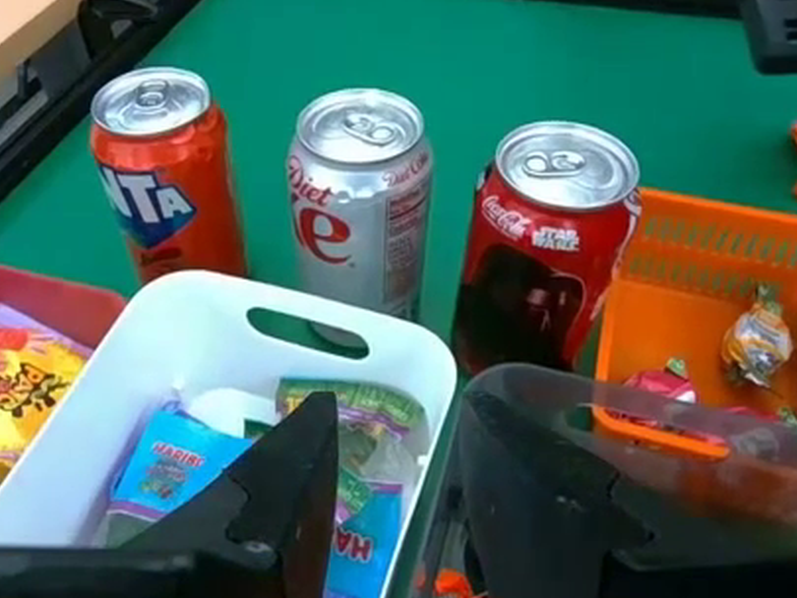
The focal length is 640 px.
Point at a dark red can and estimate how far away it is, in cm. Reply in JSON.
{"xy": [557, 207], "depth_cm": 23.6}
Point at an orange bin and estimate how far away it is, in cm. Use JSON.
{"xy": [711, 246], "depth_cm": 33.7}
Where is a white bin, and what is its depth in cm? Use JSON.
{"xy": [182, 345], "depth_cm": 29.6}
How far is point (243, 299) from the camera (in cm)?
27.8
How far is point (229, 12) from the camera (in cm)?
61.3
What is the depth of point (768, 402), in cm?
30.9
